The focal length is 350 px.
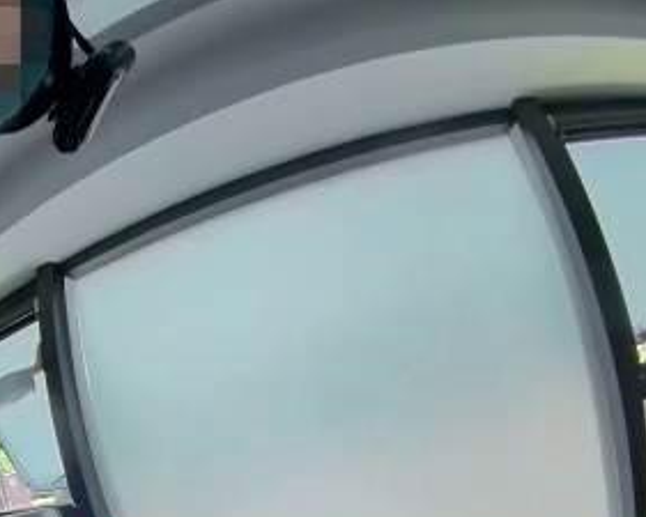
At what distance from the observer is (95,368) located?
103.2 centimetres

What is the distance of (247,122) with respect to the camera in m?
0.867

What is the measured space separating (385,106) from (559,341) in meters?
0.811

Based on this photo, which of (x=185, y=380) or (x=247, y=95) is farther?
(x=185, y=380)

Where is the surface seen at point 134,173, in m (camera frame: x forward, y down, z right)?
(0.882, -0.242, -0.485)

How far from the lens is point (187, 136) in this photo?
2.757 ft

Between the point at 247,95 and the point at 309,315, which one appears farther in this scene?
the point at 309,315

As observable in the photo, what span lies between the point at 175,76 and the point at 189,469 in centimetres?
110.4

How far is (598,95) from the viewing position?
0.997m

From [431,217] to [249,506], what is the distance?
102.1cm

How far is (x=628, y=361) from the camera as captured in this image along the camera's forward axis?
2.426 ft

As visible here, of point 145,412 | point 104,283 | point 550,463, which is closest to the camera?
point 550,463

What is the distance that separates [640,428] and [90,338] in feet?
5.747

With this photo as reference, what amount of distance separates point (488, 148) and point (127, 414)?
144.7cm

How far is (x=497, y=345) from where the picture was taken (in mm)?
893

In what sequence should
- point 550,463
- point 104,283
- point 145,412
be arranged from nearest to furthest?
point 550,463 < point 145,412 < point 104,283

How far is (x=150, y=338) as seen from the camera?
1.033 metres

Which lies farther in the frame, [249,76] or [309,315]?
[309,315]

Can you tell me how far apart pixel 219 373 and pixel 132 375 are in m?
0.319

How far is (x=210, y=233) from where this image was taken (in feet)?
3.658

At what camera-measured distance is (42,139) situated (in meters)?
0.898

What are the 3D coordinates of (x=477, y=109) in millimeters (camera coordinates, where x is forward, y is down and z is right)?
(1025, -469, 452)

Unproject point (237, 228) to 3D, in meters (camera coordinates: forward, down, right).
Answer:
(1.105, -0.099, -0.264)
